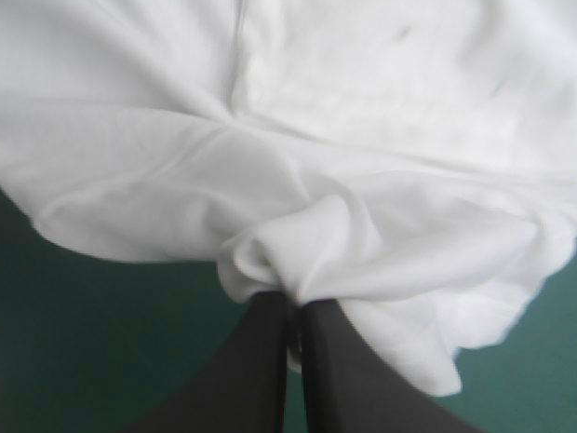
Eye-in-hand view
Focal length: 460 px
1. Depth comparison between the surface at <369, 385> and the surface at <178, 27>: which is farther?
A. the surface at <369, 385>
B. the surface at <178, 27>
B
2. Checking: how far is the surface at <380, 136> from my camera right now?
A. 133 mm
B. 88 mm
C. 200 mm
D. 303 mm
C
3. What's the distance between the surface at <221, 14> and the surface at <369, 385>?
A. 91 mm
B. 162 mm
B
4. Is the gap between the camera and the surface at <261, 65> smaller than 80 mm?
A. No
B. Yes
A
